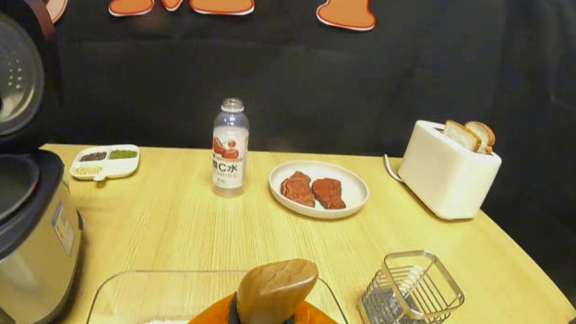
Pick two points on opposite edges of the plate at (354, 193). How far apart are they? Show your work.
Actual span ≈ 21.1 cm
Edges: (268, 181), (368, 198)
Span in the image = √((368 - 268)² + (198 - 181)²) = 101 px
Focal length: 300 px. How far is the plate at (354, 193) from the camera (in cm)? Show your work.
Depth = focal length · actual span / span in the image = 300 · 21.1 / 101 = 62.7 cm
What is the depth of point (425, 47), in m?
0.685
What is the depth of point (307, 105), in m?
0.768
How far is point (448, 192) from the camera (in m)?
0.479
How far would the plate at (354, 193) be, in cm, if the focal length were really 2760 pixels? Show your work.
Depth = focal length · actual span / span in the image = 2760 · 21.1 / 101 = 576.6 cm
